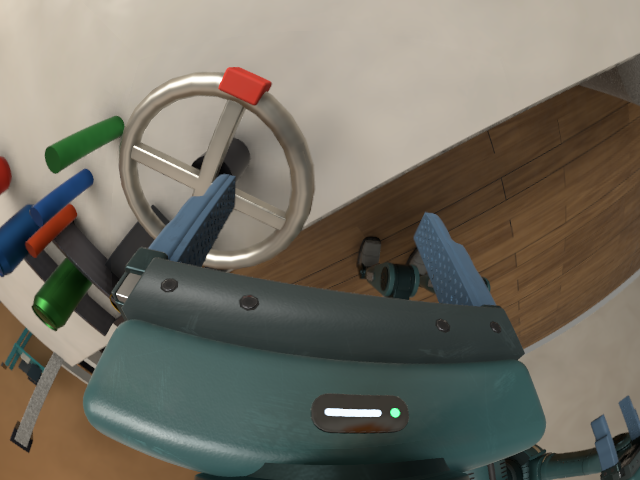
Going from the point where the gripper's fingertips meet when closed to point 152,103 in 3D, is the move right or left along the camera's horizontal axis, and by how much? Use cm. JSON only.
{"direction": "left", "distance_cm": 11.3}

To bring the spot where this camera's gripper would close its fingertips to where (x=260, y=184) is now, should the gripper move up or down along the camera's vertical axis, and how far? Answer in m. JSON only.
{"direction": "up", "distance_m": 0.033}

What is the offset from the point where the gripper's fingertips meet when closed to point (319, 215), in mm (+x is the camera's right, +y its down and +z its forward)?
(-7, -5, 108)

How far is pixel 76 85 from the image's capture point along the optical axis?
164 millimetres

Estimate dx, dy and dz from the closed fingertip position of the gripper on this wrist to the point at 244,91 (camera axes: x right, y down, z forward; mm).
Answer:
(-48, -64, -23)

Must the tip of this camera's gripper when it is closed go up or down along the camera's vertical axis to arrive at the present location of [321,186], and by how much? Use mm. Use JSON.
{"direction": "up", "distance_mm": 30}

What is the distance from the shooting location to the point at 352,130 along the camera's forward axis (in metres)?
0.209

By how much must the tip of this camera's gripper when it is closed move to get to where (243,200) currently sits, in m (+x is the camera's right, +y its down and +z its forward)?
(-0.059, -0.008, 0.024)

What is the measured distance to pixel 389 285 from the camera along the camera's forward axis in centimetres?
73.1

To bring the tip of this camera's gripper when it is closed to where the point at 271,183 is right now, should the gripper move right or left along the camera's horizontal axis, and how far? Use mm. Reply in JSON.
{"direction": "left", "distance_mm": 51}

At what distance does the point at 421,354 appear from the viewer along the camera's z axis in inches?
2.19

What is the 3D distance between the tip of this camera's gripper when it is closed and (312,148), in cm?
9.2

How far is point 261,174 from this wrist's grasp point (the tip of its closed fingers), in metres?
0.110

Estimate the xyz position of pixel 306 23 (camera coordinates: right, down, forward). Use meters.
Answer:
(-0.010, -0.165, 0.156)

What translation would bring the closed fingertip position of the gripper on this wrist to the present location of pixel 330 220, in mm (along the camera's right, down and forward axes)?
(39, -65, 991)

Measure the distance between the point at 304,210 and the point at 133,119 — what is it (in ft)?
0.448

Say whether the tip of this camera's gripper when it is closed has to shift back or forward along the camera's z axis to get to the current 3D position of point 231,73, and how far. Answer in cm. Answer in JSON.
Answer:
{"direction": "back", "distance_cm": 3.0}

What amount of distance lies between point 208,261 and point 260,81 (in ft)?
0.475

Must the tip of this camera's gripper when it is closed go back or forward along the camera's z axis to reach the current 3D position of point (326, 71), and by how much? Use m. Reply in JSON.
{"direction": "forward", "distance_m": 0.029}

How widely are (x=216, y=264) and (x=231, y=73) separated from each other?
5.74 inches
